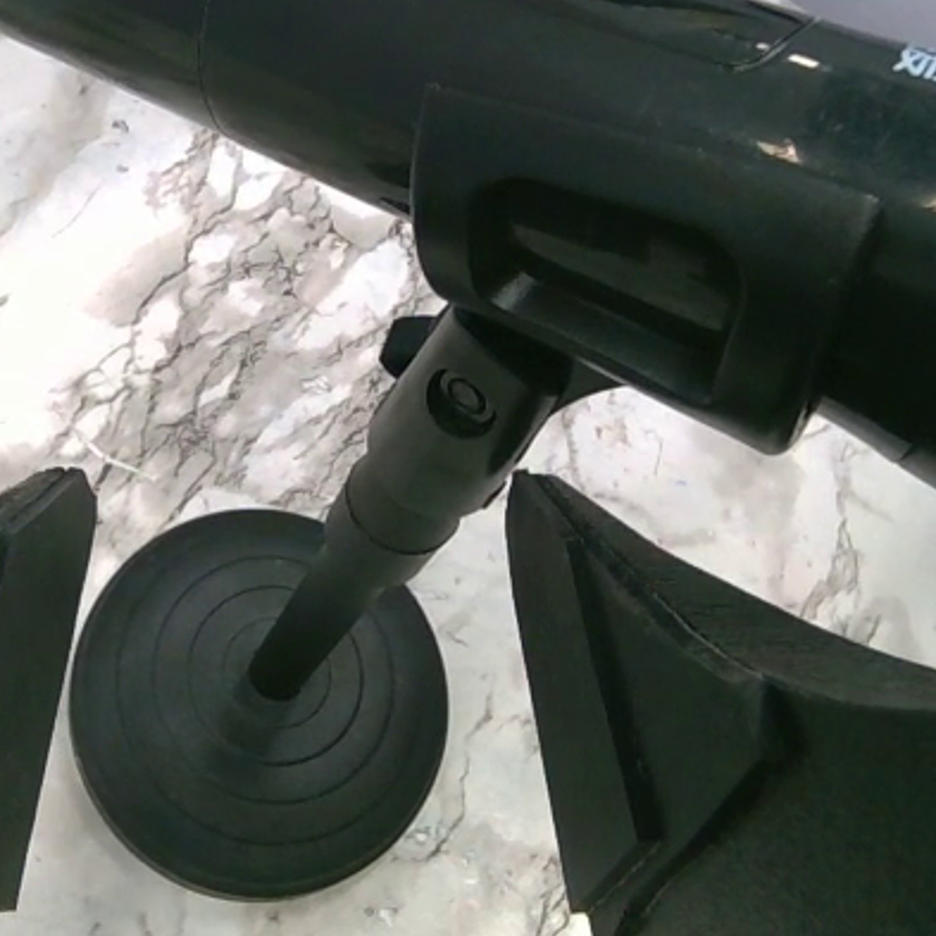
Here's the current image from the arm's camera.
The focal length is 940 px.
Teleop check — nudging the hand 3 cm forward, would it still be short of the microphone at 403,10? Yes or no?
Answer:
No
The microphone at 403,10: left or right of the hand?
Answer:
Going by the photo, right.
